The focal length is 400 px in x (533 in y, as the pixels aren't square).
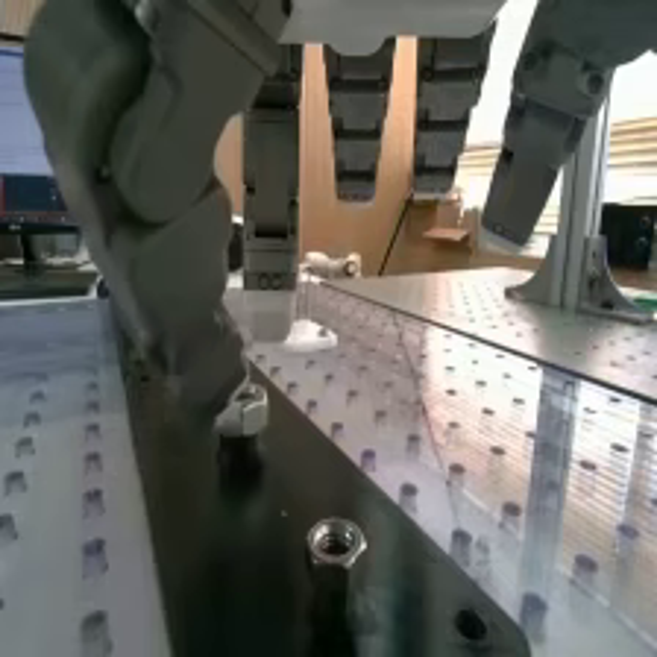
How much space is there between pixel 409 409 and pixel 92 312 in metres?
0.319

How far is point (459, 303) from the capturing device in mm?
443

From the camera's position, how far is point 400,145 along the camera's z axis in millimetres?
3413

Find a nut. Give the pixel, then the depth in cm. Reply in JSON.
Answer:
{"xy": [335, 544], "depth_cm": 9.4}

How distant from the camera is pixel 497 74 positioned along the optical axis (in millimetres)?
2867

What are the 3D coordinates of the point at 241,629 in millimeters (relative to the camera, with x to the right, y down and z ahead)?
(-20, 51, 89)

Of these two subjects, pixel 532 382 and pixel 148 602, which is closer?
pixel 148 602

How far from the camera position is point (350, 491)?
0.436 ft

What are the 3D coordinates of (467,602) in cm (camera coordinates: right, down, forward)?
(3.2, 5.0, 9.5)

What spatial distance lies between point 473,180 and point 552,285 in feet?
9.664

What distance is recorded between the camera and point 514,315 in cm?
40.1

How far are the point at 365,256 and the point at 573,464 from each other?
10.568 ft

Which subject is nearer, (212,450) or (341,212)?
(212,450)

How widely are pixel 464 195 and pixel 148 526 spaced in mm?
3384

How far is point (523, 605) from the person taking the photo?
104 millimetres

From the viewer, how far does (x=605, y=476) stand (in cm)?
15.5

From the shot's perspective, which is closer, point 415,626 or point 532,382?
point 415,626

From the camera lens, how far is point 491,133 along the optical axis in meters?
2.916
